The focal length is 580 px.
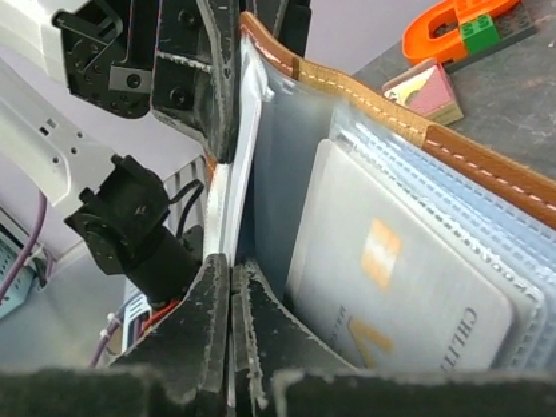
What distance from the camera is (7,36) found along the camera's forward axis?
0.369 metres

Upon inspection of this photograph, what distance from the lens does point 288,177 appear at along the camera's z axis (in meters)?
0.135

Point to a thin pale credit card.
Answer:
(226,187)

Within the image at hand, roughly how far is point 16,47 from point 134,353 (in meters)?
0.349

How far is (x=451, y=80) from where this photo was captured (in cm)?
60.4

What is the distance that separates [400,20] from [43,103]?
52.8cm

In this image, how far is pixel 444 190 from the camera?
0.328ft

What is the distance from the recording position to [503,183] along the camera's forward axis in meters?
0.093

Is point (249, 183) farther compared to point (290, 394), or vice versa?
point (249, 183)

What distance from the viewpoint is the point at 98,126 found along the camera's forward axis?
0.810 m

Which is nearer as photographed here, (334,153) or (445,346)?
(445,346)

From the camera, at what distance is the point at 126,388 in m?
0.034

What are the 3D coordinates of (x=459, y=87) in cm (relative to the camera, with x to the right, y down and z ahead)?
(17.9, -12.1, 58.6)

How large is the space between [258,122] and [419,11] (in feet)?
2.467

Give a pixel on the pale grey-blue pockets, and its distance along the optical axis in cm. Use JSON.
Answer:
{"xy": [533, 273], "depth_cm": 8.3}

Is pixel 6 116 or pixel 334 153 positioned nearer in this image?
pixel 334 153

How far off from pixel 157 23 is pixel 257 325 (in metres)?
0.172

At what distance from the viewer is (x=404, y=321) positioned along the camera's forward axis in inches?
4.11

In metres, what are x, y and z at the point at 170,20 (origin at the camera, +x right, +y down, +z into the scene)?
(-0.041, -0.070, 0.213)
